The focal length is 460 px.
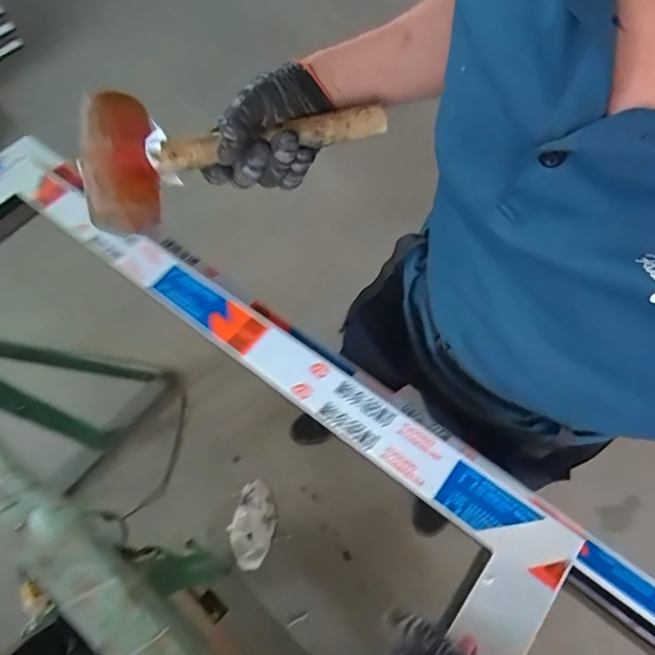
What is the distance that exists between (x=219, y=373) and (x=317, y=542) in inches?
24.10

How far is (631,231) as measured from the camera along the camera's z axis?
202 millimetres

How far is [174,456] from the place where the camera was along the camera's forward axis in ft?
4.534

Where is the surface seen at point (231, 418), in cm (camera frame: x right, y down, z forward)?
(-30.6, 28.9, 145.3)

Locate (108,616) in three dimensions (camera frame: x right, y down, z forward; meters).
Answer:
(-0.236, 0.312, 0.494)

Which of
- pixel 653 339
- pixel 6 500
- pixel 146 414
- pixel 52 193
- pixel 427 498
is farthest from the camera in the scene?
pixel 146 414

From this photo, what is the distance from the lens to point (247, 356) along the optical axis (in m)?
0.467

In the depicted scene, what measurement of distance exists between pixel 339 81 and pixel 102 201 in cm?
24.5

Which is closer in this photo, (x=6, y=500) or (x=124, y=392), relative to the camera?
(x=6, y=500)

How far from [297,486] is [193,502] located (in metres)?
0.294

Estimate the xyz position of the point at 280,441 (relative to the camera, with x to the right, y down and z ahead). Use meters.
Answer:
(-0.145, 0.347, 1.398)

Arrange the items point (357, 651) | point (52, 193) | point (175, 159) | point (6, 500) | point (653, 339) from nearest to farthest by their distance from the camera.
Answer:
point (653, 339), point (175, 159), point (6, 500), point (52, 193), point (357, 651)

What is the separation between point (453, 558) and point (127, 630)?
1.030 meters

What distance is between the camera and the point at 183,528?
4.074 ft

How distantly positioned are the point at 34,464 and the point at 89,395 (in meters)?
0.227

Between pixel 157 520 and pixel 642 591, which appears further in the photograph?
pixel 157 520

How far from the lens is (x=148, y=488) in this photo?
1359 millimetres

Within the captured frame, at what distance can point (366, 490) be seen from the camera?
128.5 cm

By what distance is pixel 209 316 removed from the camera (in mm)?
498

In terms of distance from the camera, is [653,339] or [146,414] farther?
[146,414]

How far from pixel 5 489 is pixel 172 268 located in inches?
13.25

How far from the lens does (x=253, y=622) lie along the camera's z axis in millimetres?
1092

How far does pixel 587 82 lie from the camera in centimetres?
19.2
